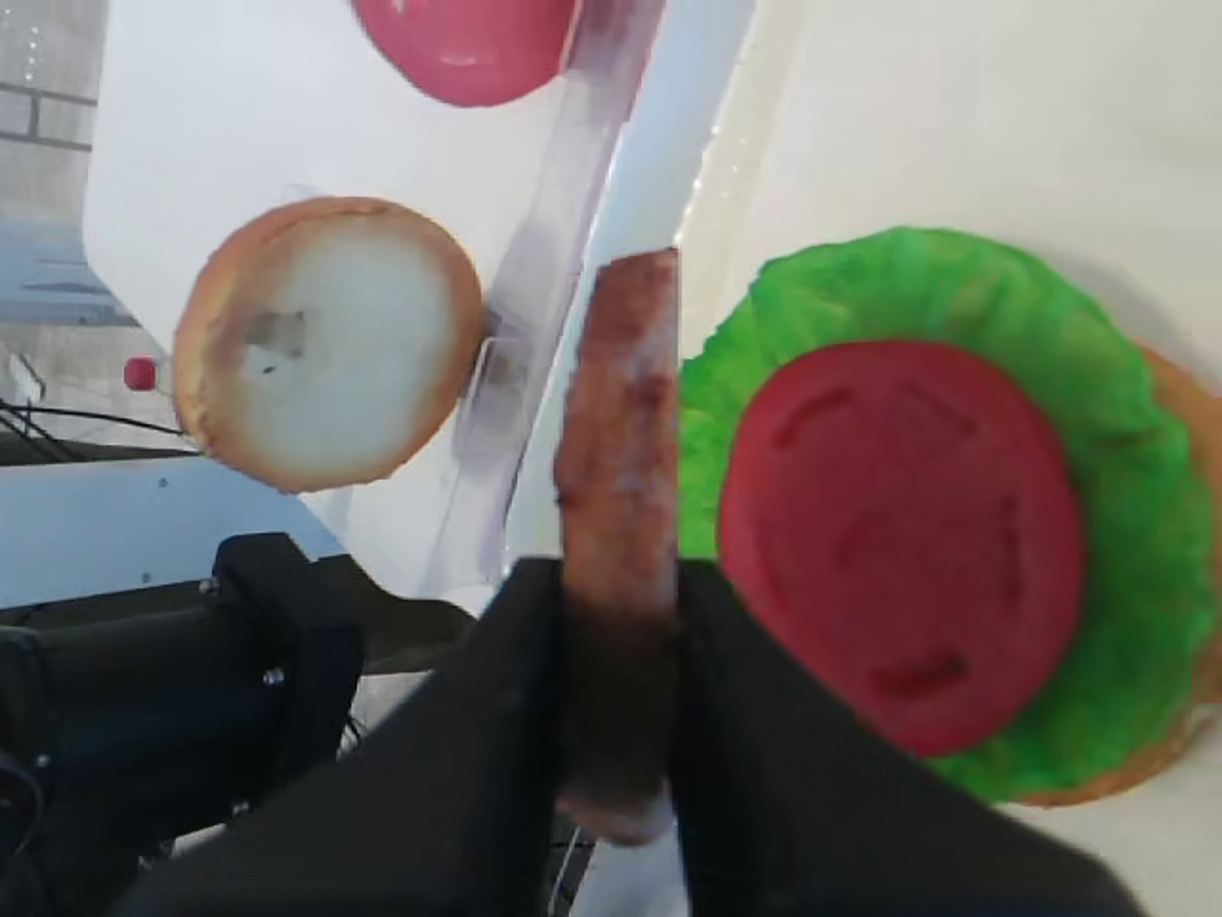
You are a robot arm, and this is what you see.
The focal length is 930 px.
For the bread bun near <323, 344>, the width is 4 inches.
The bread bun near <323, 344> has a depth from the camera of 11 inches.
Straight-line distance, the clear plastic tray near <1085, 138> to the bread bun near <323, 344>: 8 inches.
